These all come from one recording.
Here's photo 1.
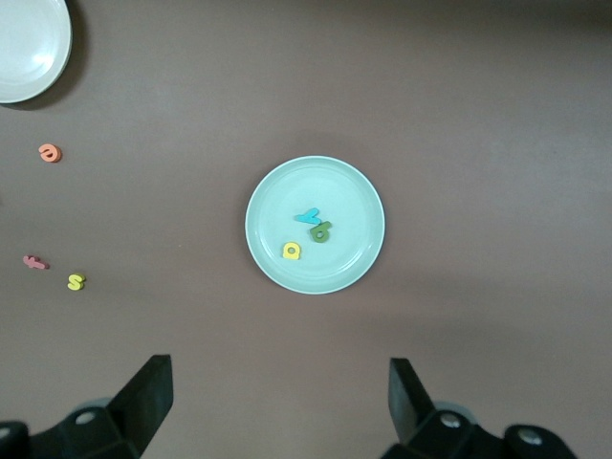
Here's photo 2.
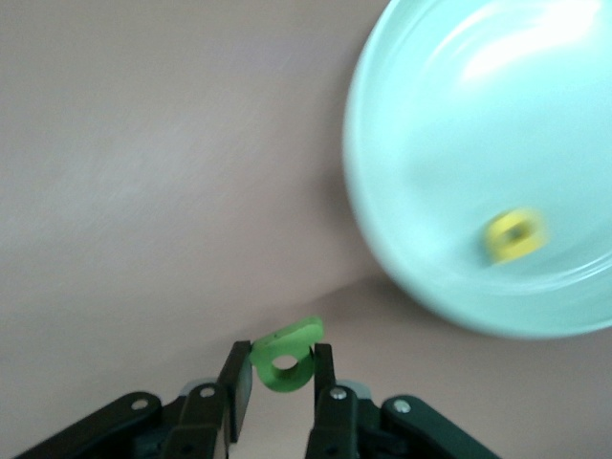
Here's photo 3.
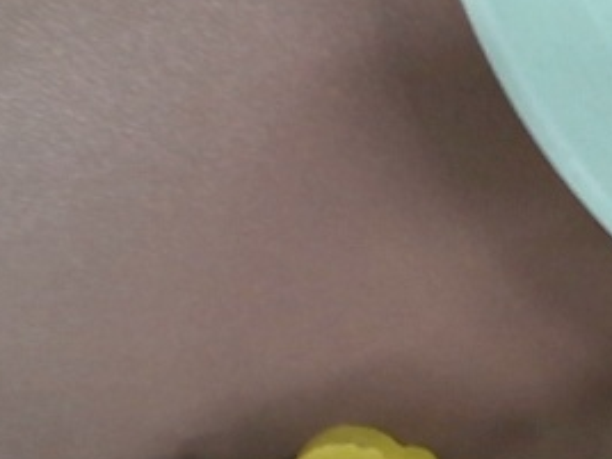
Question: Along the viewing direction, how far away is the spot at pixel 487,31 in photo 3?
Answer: 0.115 m

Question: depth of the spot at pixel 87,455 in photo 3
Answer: 0.170 m

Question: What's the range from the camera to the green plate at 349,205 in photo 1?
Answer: 0.538 m

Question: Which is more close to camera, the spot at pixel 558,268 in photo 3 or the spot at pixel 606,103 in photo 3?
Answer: the spot at pixel 606,103 in photo 3

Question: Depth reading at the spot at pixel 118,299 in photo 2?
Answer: 0.219 m

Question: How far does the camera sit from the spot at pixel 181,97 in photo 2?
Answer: 0.197 m

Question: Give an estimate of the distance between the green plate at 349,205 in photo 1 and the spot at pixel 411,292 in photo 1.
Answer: 0.164 m

